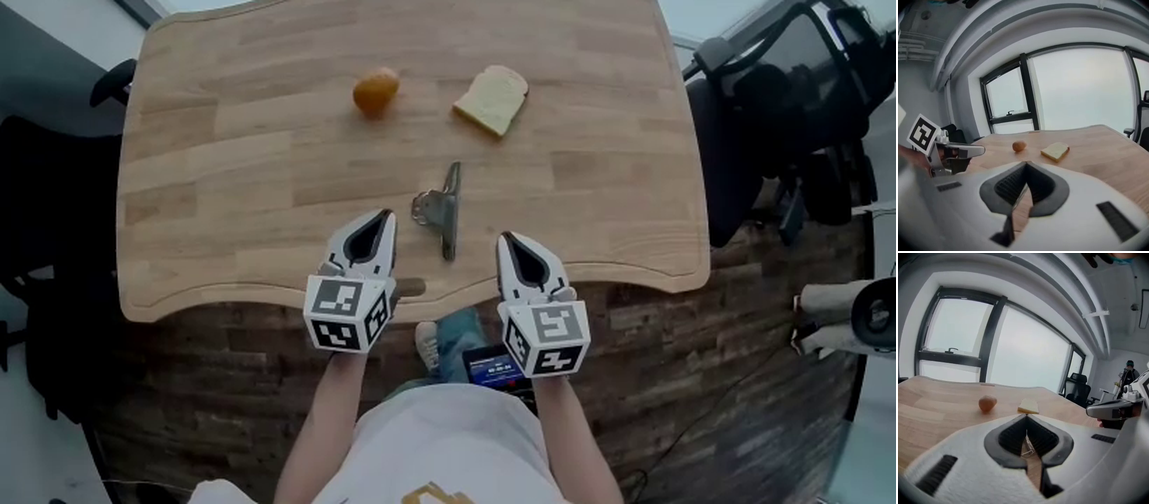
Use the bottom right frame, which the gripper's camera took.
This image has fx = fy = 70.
Tell me the distance from the viewpoint to the spot at (1056, 355). -> ~1.37 meters.
Say how far the spot at (1056, 355) is from the spot at (1082, 348). -> ~0.91 meters.
How much distance separates the camera from the spot at (1060, 340)? -> ~1.33 meters.
Looking at this photo, is the spot at (1071, 386) farther from the camera than the spot at (1082, 348)? Yes or no? -> No.
What's the z-distance of the spot at (1080, 348) from the camera? -> ~1.59 meters.
Let me know the depth of the spot at (1066, 397). -> ~1.20 meters.
please estimate depth for the spot at (979, 323) -> ~0.68 meters.
